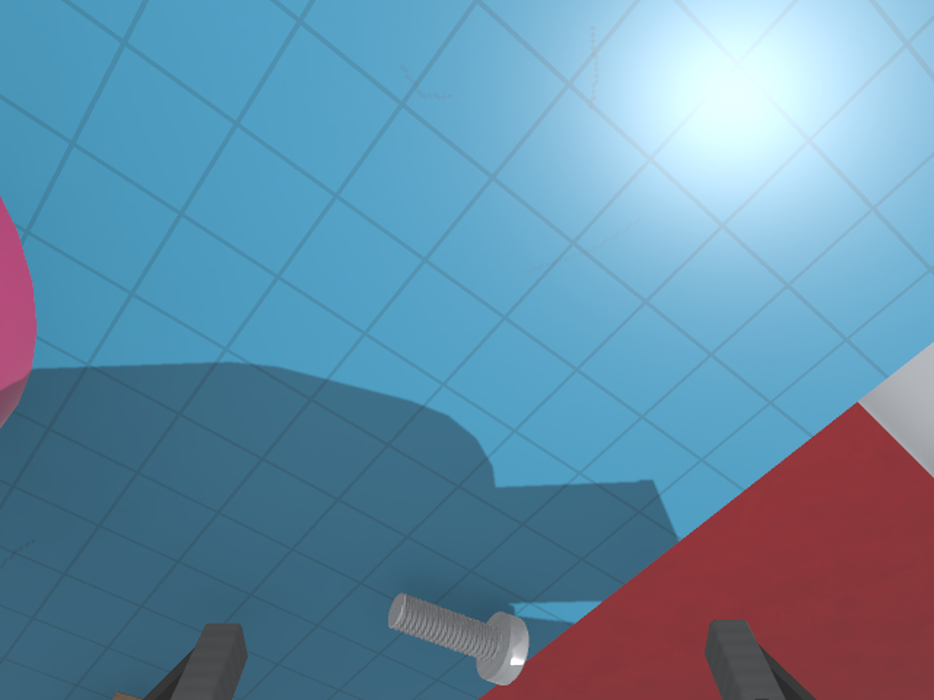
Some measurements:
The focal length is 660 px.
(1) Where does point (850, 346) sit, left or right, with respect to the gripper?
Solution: right
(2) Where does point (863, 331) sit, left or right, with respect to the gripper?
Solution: right
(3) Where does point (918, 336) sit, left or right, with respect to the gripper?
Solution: right
